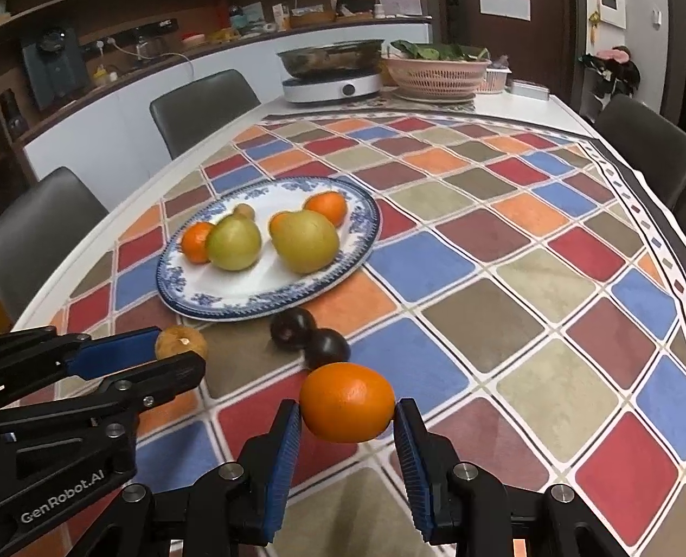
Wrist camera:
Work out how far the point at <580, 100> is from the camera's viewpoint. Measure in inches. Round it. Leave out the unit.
58
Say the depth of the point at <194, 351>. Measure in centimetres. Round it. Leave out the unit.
15
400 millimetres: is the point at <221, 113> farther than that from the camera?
yes
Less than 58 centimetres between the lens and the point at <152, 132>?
no
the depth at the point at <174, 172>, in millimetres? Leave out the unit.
537
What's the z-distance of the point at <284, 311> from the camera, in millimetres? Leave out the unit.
210
